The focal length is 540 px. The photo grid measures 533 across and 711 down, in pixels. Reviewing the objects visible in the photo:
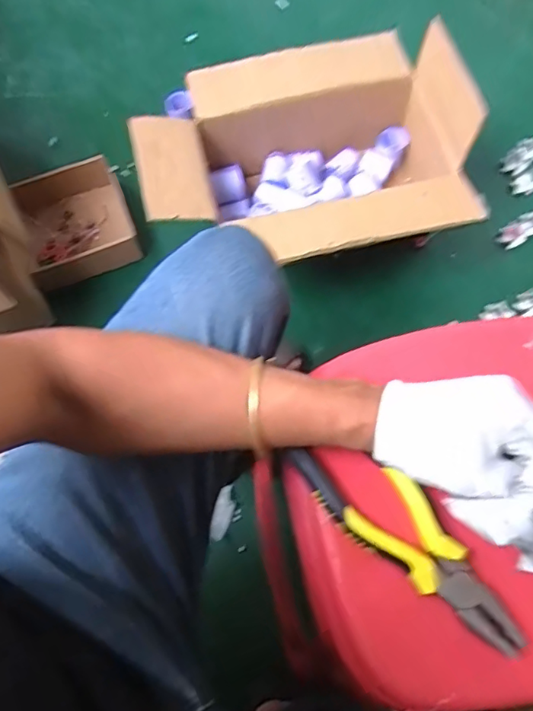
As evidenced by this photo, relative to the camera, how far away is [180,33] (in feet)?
3.938

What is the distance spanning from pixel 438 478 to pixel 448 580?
0.274 feet

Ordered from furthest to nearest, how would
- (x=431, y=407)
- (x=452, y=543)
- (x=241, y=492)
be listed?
(x=241, y=492) > (x=452, y=543) > (x=431, y=407)

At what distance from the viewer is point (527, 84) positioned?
3.347 ft

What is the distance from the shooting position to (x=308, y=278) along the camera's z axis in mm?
892

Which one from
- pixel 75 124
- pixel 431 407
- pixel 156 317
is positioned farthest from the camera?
pixel 75 124

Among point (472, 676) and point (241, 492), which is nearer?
point (472, 676)

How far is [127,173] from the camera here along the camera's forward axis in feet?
3.486

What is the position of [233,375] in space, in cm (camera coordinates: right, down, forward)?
(-2.2, 1.4, 36.5)

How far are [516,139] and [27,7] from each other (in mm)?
1024

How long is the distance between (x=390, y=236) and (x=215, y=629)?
601mm

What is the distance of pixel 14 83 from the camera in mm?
1142

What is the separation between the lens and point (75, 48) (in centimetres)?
114.8

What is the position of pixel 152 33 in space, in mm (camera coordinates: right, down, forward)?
(-252, -713, 1208)

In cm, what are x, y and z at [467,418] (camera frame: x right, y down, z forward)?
(12.1, 3.8, 32.8)

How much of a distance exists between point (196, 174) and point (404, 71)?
40.5 centimetres

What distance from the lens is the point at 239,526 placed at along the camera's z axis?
2.714 ft

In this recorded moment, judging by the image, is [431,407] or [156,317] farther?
[156,317]

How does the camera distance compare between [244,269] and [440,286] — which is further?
[440,286]

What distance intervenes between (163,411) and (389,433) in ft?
0.478

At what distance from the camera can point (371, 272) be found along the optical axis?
3.069 ft

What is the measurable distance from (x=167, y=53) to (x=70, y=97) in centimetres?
22.9

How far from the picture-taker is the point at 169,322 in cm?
41.3
